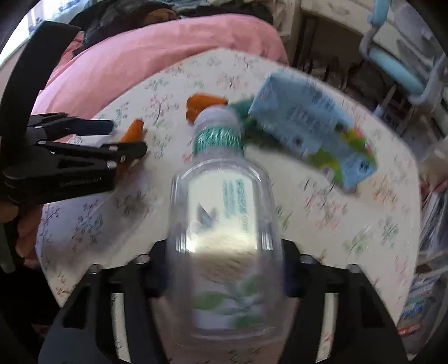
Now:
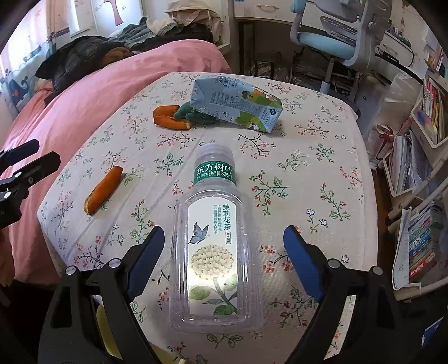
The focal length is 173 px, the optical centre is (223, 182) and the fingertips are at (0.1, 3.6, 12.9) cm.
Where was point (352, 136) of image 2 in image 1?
[413, 209]
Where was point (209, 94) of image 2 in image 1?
[285, 107]
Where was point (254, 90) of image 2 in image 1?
[354, 128]
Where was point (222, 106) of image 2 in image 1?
[297, 130]
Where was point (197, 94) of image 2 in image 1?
[267, 100]
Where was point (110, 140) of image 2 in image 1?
[120, 127]
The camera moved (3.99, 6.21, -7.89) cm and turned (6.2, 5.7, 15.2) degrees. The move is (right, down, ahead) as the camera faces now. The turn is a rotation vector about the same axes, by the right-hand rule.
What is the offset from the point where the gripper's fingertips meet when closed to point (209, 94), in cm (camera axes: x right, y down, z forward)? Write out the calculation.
Same point in image 1: (285, 107)
Lens distortion: too large to triangulate
Estimated depth ≈ 20.9 cm
Right of the camera ≈ -1.8 cm
Down from the camera ≈ -11.7 cm
Offset = (right, down, depth) − fingertips = (-1.8, -11.7, 20.9) − (0.1, 3.6, 12.9) = (-1.9, -15.3, 8.0) cm
Is that point where the fingertips would close? no
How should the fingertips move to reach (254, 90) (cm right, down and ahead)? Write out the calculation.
Same point in image 1: (354, 128)
Lens distortion: too large to triangulate
Estimated depth ≈ 19.8 cm
Right of the camera ≈ 4.0 cm
Down from the camera ≈ -11.8 cm
Offset = (right, down, depth) − fingertips = (4.0, -11.8, 19.8) − (0.1, 3.6, 12.9) = (3.9, -15.4, 6.9) cm
Is that point where the fingertips would close? no
